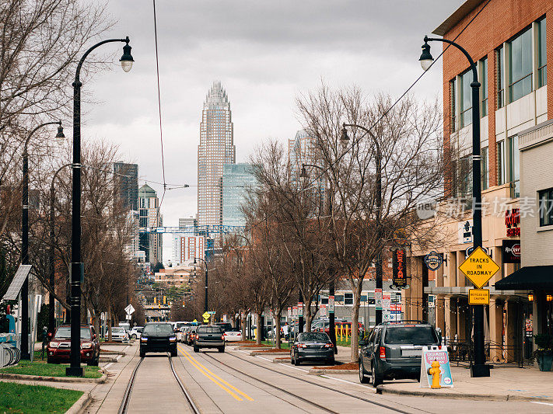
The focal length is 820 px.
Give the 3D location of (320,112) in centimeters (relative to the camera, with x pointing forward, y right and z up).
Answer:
(3244, 173, 376)

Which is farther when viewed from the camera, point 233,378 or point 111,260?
point 111,260

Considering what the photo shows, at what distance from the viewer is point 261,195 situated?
45595 millimetres

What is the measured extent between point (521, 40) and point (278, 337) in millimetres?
24593

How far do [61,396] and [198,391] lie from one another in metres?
4.60

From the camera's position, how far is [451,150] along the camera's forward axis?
30.9 meters

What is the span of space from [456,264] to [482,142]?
631cm

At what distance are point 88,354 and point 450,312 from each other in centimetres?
1939

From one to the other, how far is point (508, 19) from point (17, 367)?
25.3 meters

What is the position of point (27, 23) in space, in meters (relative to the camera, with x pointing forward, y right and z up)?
(15.32, -4.66, 3.44)

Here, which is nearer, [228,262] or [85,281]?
[85,281]

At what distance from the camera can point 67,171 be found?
39014 mm

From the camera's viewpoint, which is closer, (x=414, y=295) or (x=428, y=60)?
(x=428, y=60)

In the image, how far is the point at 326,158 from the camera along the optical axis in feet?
105

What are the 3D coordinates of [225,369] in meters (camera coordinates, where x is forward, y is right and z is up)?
(33.13, -2.05, -6.58)

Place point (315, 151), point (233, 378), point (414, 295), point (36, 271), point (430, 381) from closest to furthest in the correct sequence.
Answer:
point (430, 381), point (233, 378), point (315, 151), point (36, 271), point (414, 295)

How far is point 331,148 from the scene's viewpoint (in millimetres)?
32091

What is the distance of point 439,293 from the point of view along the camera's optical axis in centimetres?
3640

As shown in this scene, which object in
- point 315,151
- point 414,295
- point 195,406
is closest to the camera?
point 195,406

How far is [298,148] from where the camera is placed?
4047cm

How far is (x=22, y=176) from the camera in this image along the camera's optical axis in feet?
60.6

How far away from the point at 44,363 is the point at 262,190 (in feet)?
55.1

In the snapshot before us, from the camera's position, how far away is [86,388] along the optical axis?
72.3 ft
